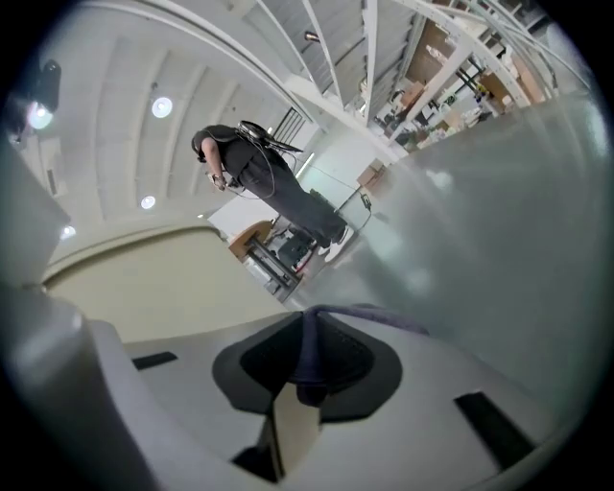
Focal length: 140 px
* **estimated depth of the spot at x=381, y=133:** 170.4 centimetres.
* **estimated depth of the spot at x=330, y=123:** 436.9 centimetres.
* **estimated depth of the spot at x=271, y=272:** 192.2 centimetres.
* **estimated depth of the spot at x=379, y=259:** 53.7 centimetres.
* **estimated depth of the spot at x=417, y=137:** 140.7 centimetres.
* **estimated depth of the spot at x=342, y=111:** 173.5 centimetres.
